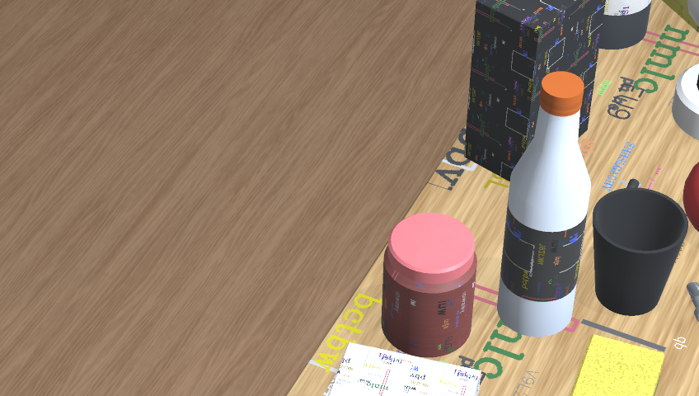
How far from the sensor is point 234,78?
9.331ft

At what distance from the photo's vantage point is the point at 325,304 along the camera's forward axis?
247.3 centimetres

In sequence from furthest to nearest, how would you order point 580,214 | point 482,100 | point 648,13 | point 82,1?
1. point 82,1
2. point 648,13
3. point 482,100
4. point 580,214

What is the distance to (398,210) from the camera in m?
2.62

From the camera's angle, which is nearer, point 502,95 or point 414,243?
point 414,243

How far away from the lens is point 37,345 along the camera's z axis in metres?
2.41

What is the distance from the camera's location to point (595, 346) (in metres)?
1.31

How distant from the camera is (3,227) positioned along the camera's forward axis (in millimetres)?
2580

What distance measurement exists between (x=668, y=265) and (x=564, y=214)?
11.8cm

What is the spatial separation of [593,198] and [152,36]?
1.57 m

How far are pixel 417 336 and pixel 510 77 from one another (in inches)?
9.48

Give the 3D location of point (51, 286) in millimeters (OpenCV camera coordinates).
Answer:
(-431, 128, 2491)

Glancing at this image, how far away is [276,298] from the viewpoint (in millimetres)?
2480

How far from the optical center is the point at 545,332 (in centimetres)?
135.0

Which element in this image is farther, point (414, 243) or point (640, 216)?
point (640, 216)

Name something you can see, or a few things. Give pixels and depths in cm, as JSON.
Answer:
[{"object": "cup", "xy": [640, 229], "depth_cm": 138.1}, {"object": "jar", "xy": [429, 285], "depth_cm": 128.0}]

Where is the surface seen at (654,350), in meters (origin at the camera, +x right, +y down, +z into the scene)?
(0.238, 0.119, 1.345)

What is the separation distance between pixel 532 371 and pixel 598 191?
0.22 metres
